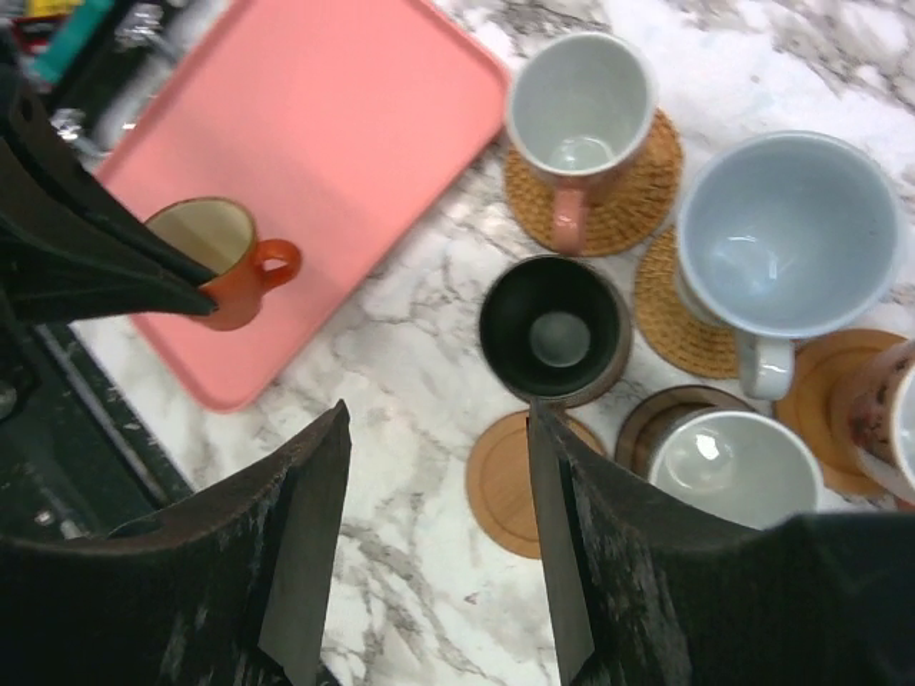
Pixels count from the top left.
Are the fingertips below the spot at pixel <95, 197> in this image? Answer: Yes.
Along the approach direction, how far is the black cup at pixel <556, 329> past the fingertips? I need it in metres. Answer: Roughly 0.145 m ahead of the tips.
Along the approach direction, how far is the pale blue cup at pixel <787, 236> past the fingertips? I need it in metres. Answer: Roughly 0.133 m ahead of the tips.
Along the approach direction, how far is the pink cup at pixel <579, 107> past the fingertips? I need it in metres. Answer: Roughly 0.207 m ahead of the tips.
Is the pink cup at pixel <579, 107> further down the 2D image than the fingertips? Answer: No.
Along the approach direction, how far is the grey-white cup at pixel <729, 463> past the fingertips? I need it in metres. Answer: Roughly 0.057 m ahead of the tips.
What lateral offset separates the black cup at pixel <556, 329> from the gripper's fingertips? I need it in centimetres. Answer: 6.5 cm to the right, approximately.
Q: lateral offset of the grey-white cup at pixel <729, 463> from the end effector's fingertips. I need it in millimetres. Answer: About 145 mm to the right.
